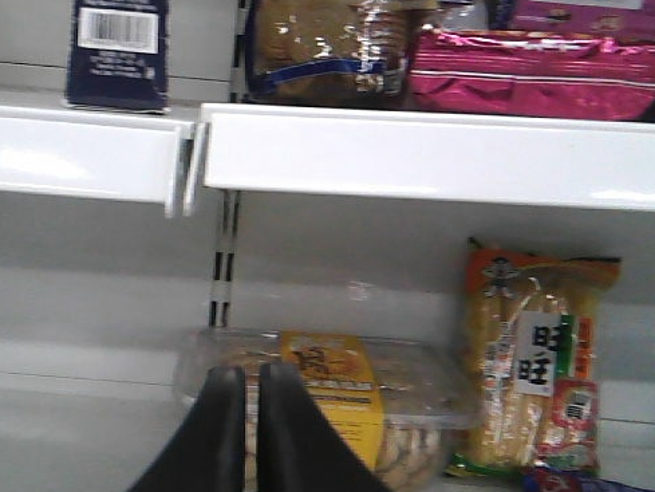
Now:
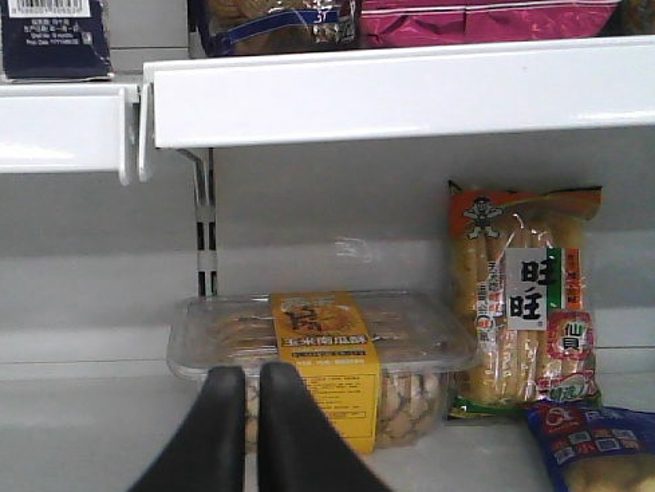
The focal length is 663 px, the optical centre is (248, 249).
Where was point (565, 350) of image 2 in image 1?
[568, 418]
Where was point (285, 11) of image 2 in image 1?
[332, 58]
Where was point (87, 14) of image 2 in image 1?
[153, 50]
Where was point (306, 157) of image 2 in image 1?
[330, 199]
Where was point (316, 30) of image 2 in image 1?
[359, 79]
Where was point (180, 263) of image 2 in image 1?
[193, 291]
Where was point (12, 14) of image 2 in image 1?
[82, 43]
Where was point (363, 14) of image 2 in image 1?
[413, 73]
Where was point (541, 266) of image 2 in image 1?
[553, 332]
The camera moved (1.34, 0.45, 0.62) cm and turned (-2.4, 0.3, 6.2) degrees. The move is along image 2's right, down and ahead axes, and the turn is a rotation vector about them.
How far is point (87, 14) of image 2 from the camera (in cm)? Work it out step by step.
Same point in image 1: (153, 50)
Lens distortion: small
Without the rotation = (153, 50) rotated by (2.4, -0.3, -6.2) degrees = (125, 31)
Disparity in x = 125 - 87 = 38 px
Pixels from centre = 125 - 248 = -123 px
Depth = (focal length · move right - pixels from centre · move ahead) / disparity = (663 · 1.34 - (-123) · 0.62) / 38 = (888.42 - (-76.26)) / 38 = 964.68 / 38 = 25.4 cm
